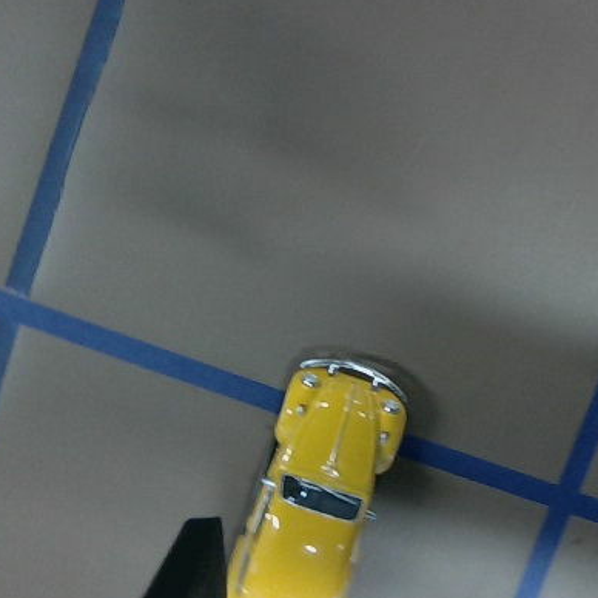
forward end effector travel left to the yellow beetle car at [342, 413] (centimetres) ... 11.0
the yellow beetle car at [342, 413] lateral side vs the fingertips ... left
